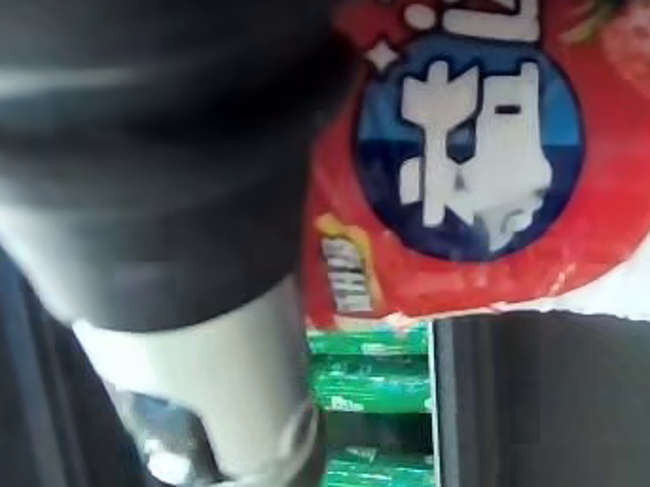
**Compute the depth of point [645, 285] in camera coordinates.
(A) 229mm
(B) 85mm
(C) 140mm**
(B)

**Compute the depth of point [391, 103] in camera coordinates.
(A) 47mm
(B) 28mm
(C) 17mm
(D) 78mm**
(D)

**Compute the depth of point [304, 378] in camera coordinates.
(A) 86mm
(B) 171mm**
(A)

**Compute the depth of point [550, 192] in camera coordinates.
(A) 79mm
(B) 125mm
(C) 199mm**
(A)

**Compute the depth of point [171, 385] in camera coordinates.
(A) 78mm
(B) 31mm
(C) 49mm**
(A)

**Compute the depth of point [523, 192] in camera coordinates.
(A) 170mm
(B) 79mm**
(B)

